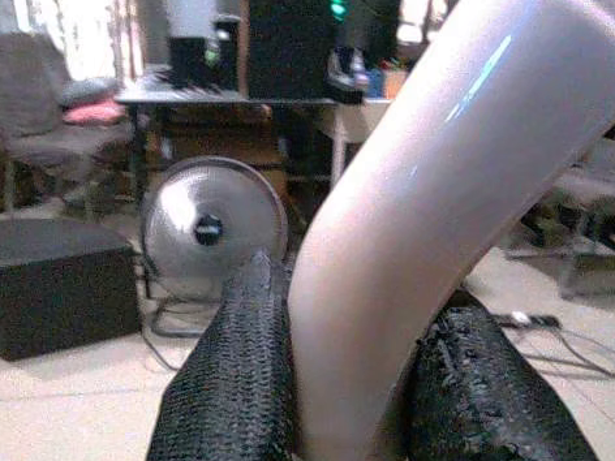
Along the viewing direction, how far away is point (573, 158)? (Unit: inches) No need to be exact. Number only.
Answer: 3
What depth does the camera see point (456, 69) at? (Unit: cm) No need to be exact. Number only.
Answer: 7
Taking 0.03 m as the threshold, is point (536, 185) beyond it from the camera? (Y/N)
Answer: Y.
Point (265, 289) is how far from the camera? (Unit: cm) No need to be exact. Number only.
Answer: 8
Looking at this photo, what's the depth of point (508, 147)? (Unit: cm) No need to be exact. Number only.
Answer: 6
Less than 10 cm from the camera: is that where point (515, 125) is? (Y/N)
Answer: Y.
